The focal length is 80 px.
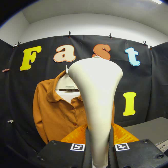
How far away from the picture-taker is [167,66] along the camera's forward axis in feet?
1.97

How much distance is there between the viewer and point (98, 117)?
3.91 inches

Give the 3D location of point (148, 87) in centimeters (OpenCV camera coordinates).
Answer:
(76.3, 3.9, 80.3)

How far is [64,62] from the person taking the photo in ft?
2.64

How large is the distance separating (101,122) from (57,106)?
330 mm

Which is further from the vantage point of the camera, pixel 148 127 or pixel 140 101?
pixel 140 101

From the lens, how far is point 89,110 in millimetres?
106

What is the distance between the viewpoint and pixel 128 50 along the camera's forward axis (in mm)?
814

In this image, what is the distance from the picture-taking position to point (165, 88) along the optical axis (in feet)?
2.02

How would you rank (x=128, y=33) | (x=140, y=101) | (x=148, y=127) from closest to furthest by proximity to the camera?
(x=148, y=127), (x=140, y=101), (x=128, y=33)

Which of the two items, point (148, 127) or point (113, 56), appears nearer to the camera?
point (148, 127)

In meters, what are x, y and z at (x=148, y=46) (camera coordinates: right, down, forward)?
(0.892, -0.662, 0.843)

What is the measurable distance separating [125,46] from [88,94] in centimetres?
102.0

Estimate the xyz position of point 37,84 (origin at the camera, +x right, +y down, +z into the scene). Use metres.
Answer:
(-0.485, -0.003, 0.772)

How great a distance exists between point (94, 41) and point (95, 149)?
3.297ft

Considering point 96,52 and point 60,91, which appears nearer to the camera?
point 60,91

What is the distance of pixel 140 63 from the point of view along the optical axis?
0.81 metres

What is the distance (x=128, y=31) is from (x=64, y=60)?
1.05 meters

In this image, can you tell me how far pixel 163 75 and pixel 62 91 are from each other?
1064 millimetres

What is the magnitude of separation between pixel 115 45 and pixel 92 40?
0.861 ft

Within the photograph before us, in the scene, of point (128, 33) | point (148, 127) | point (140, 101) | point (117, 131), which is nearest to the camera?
point (117, 131)

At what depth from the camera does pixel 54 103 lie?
385mm

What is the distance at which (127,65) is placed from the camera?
2.658 feet
